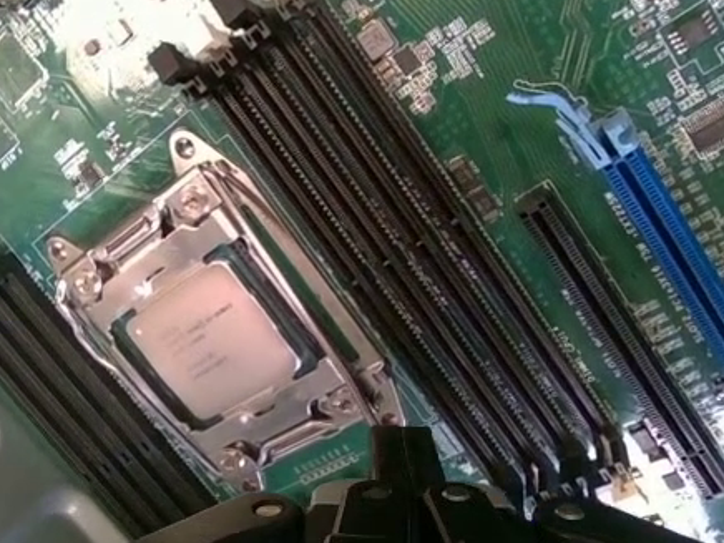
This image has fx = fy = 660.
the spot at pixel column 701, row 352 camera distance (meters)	0.16
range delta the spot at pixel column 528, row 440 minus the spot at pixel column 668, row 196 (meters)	0.04
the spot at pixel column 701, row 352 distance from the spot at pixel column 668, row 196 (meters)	0.04
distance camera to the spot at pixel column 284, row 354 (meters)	0.18
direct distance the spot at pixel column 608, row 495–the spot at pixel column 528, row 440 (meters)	0.02
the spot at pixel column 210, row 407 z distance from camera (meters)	0.19
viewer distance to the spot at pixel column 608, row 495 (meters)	0.16
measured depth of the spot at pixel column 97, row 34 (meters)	0.16
